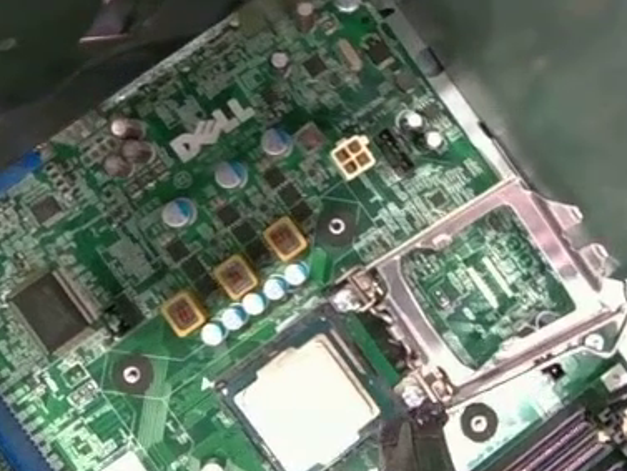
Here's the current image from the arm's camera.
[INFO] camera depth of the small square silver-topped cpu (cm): 19.4
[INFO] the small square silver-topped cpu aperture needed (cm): 3.3
